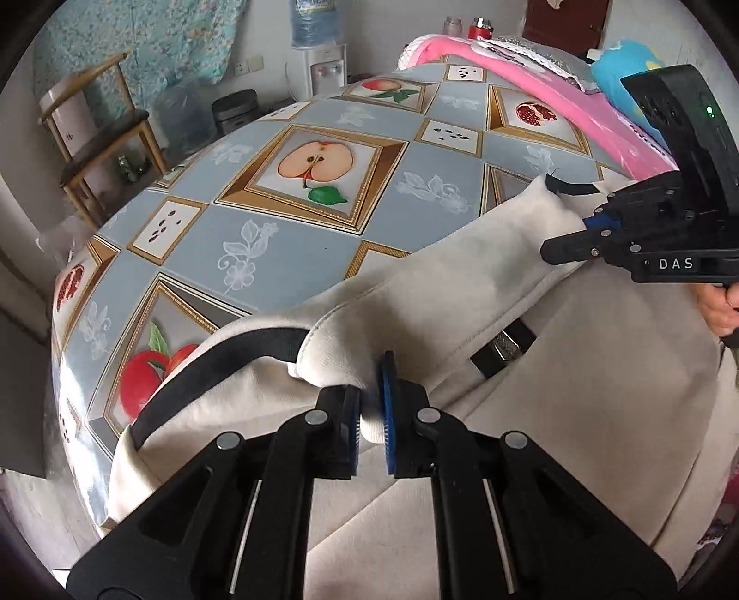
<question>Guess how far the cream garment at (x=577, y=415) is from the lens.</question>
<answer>11.0 centimetres</answer>
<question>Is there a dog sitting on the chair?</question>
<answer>No, there isn't.</answer>
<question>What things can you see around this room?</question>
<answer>There is a cream garment on a table with a fruit-patterned cover, a wooden chair, a water dispenser, a black bin, a floral curtain and black grippers.</answer>
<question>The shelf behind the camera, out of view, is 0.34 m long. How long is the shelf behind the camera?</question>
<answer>0.34 m</answer>
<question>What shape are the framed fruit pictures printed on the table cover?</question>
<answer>They are square, set at an angle like diamonds.</answer>
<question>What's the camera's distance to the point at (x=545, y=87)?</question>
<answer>32.0 centimetres</answer>
